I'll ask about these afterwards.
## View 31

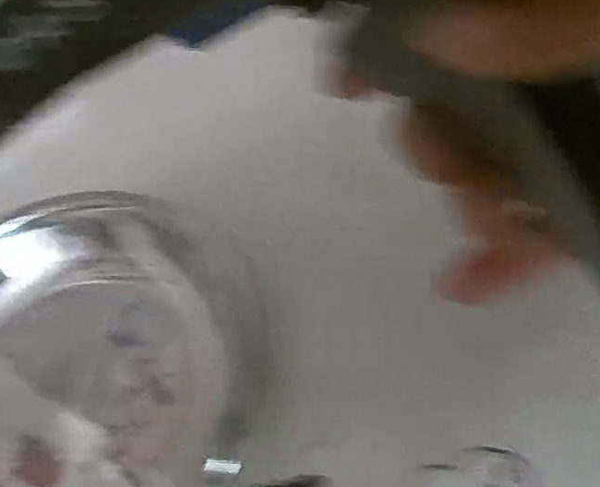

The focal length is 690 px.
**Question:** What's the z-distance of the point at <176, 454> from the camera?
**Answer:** 206 millimeters.

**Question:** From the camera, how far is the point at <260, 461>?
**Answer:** 211 millimeters.

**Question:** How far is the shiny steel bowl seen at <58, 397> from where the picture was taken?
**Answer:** 230 millimeters.

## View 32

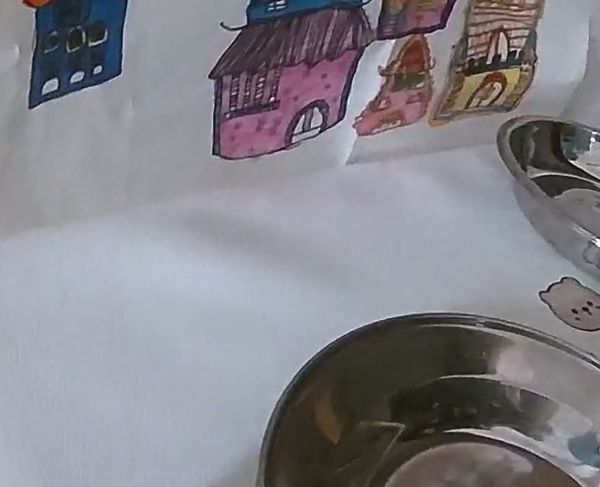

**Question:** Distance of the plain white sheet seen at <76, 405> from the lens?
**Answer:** 193 millimeters.

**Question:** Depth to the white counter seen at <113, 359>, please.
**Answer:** 211 millimeters.

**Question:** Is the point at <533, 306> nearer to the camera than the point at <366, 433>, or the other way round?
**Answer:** The point at <366, 433>.

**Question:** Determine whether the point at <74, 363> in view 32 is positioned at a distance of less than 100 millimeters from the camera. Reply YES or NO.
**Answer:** NO.

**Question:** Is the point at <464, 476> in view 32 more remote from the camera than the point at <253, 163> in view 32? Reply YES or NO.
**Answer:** NO.

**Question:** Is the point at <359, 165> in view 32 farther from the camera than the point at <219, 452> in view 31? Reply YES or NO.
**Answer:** YES.

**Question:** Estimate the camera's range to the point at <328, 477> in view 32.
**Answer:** 175 millimeters.

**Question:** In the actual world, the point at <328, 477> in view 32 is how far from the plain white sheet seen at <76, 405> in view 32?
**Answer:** 77 millimeters.

